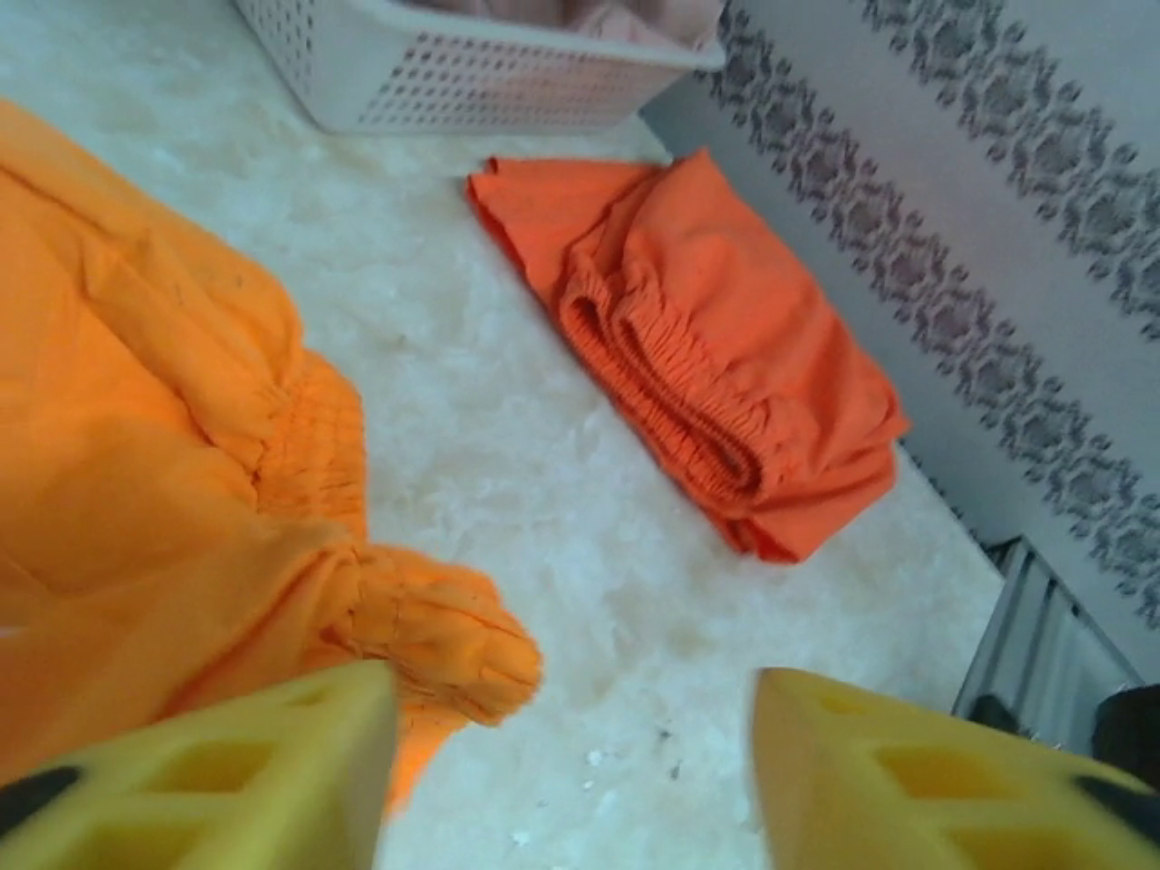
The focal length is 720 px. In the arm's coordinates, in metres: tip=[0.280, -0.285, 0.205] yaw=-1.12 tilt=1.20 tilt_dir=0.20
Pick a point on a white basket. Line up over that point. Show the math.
White basket: at (454, 73)
Going straight down, the gripper lands at: (236, 867)
Error right in the image: about -0.010 m (as if seen from straight overhead; perspective puts the point's pixel right of the landing spot)
Error up in the image: about 0.370 m
Image right, in the arm's axes = (cos(yaw), sin(yaw)) = (cos(-1.12), sin(-1.12)) = (0.436, -0.900)
Image up, in the arm's axes = (-sin(yaw), cos(yaw)) = (0.900, 0.436)
Move = error right * image right + error up * image up = -0.010 * (0.436, -0.900) + 0.370 * (0.900, 0.436) = (0.329, 0.170) m
New position = tip + move = (0.280, -0.285) + (0.329, 0.170) = (0.609, -0.115) m
Distance to move = sqrt(0.329^2 + 0.170^2) = 0.370 m
Lined up before the move (within 0.02 m)? 0.370 >= 0.02, so no
